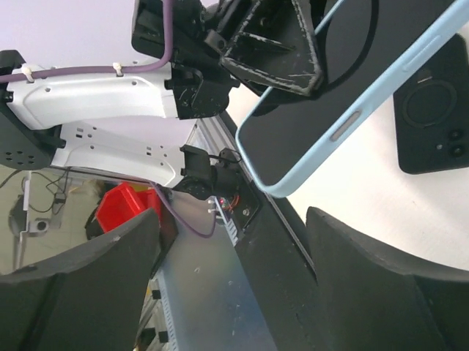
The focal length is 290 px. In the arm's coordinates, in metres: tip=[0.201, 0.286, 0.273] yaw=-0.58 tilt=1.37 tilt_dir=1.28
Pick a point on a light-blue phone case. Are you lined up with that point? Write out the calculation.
Light-blue phone case: at (455, 17)
Going straight down, the gripper lands at: (441, 244)
Offset right in the picture ≈ 0.102 m
Offset up in the picture ≈ 0.062 m
Picture right, in the arm's axes = (cos(yaw), sin(yaw)) = (cos(-0.58), sin(-0.58)) = (0.836, -0.548)
Picture up, in the arm's axes = (-sin(yaw), cos(yaw)) = (0.548, 0.836)
Move = offset right × picture right + offset up × picture up = 0.102 × (0.836, -0.548) + 0.062 × (0.548, 0.836) = (0.119, -0.004) m
New position = tip + move = (0.201, 0.286) + (0.119, -0.004) = (0.320, 0.282) m
Length of the move = √(0.119² + (-0.004)²) = 0.119 m
Lined up (within 0.02 m)? 0.119 ≥ 0.02, so no
